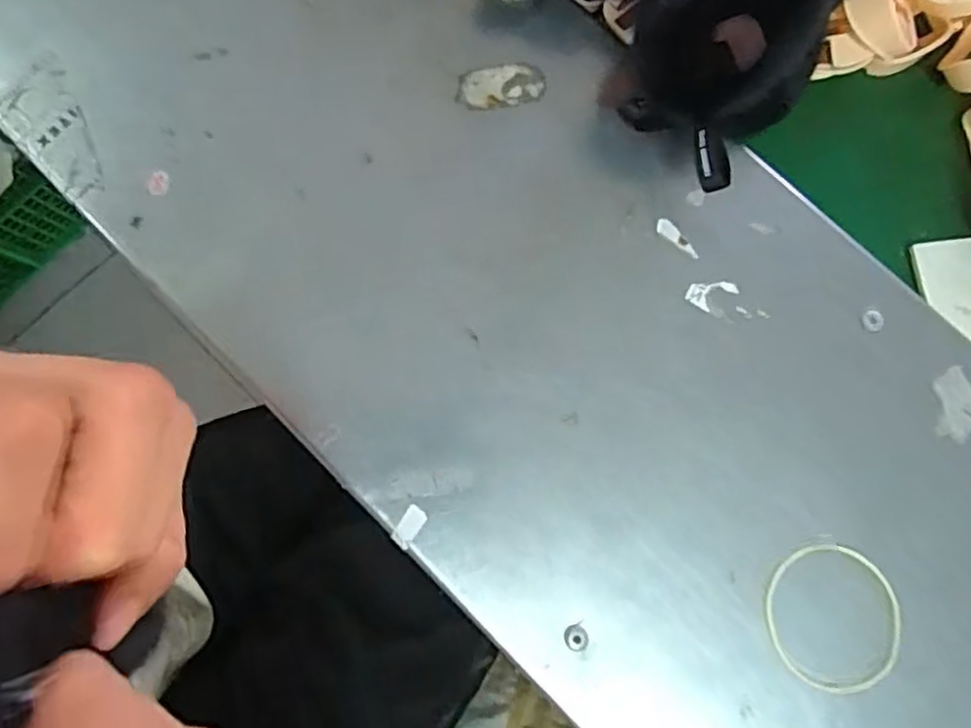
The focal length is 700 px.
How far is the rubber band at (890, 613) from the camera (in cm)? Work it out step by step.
Edges: (832, 542), (832, 695)
Actual span ≈ 6.2 cm
Span in pixels = 695 − 542 = 153 px
Depth = focal length × actual span ÷ span in pixels = 700 × 6.2 ÷ 153 = 28.4 cm
